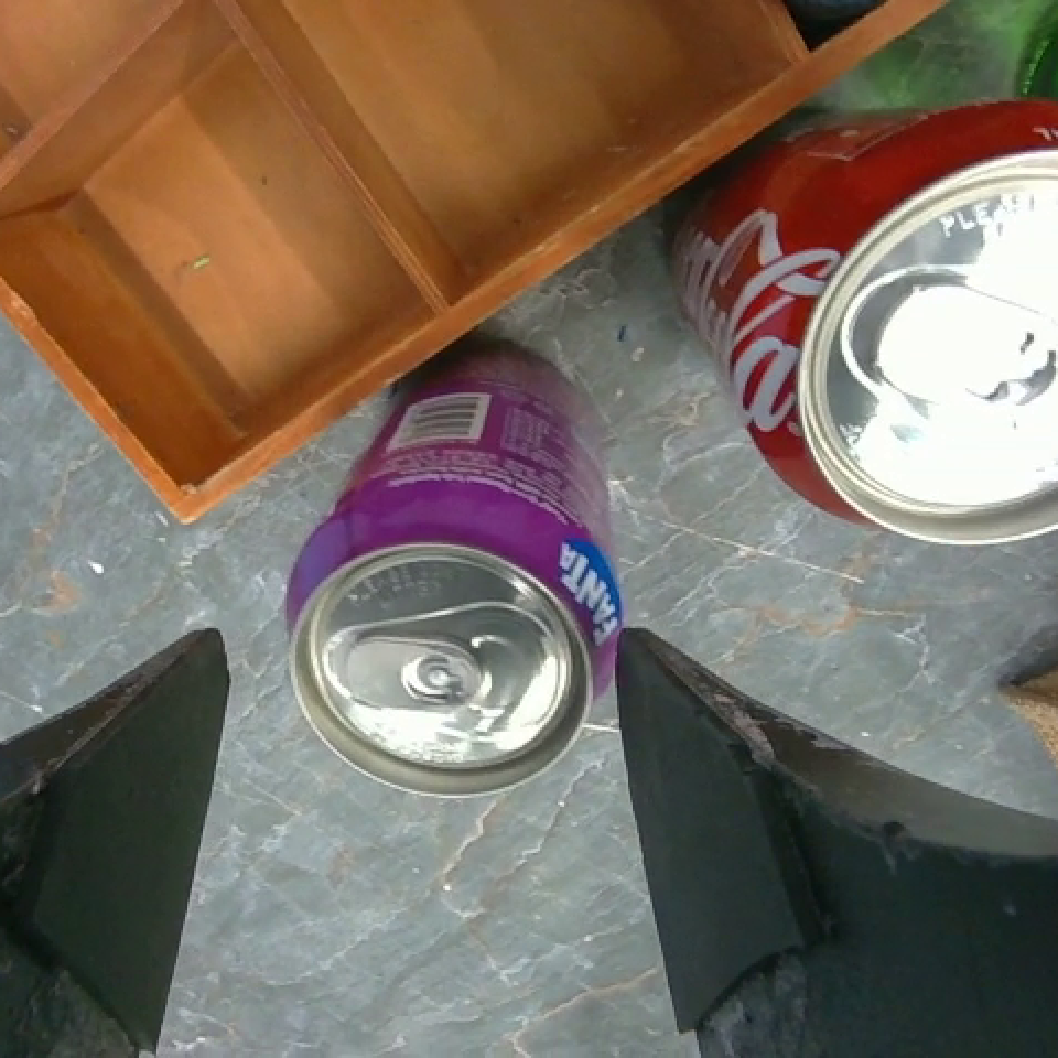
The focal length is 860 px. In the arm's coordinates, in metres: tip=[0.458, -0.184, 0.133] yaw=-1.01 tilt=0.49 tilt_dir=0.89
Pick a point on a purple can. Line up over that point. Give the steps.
Purple can: pixel (450, 640)
Where the gripper would land: (416, 637)
Offset right in the picture ≈ 0.006 m
Offset up in the picture ≈ 0.000 m
Picture right, in the arm's axes = (cos(yaw), sin(yaw)) = (cos(-1.01), sin(-1.01)) = (0.532, -0.847)
Picture up, in the arm's axes = (-sin(yaw), cos(yaw)) = (0.847, 0.532)
Move = offset right × picture right + offset up × picture up = 0.006 × (0.532, -0.847) + 0.000 × (0.847, 0.532) = (0.003, -0.005) m
Goal = tip + move = (0.458, -0.184) + (0.003, -0.005) = (0.461, -0.189) m
Length of the move = √(0.003² + (-0.005)²) = 0.006 m
Already lined up (within 0.02 m)? 0.006 < 0.02, so yes
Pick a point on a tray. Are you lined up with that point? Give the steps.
Tray: pixel (263, 199)
Where the gripper would land: (416, 637)
Offset right in the picture ≈ -0.060 m
Offset up in the picture ≈ 0.065 m
Picture right, in the arm's axes = (cos(yaw), sin(yaw)) = (cos(-1.01), sin(-1.01)) = (0.532, -0.847)
Picture up, in the arm's axes = (-sin(yaw), cos(yaw)) = (0.847, 0.532)
Move = offset right × picture right + offset up × picture up = -0.060 × (0.532, -0.847) + 0.065 × (0.847, 0.532) = (0.023, 0.085) m
Goal = tip + move = (0.458, -0.184) + (0.023, 0.085) = (0.481, -0.099) m
Length of the move = √(0.023² + 0.085²) = 0.088 m
Lined up (within 0.02 m)? 0.088 ≥ 0.02, so no
